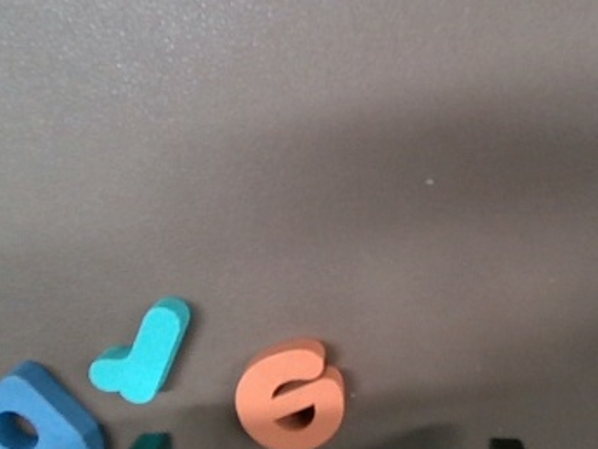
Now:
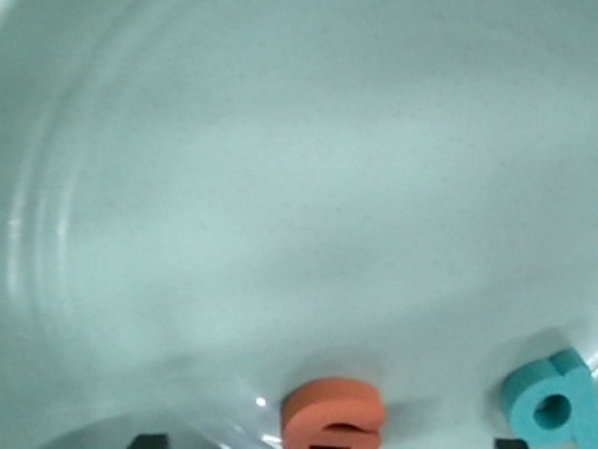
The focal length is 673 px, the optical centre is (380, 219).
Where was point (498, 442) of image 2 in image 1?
on the gripper
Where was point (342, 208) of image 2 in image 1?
out of view
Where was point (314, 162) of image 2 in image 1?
out of view
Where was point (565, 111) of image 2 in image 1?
out of view
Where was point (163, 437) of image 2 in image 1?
on the gripper
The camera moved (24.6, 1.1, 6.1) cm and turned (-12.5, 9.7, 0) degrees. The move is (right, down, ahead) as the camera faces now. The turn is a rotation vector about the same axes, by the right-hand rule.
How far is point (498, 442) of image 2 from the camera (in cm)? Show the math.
In image 1: it moves with the camera, so can't triangulate
Estimated depth ≈ 14.7 cm
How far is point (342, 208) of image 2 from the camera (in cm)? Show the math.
In image 1: out of view, so can't triangulate
Estimated depth ≈ 14.8 cm
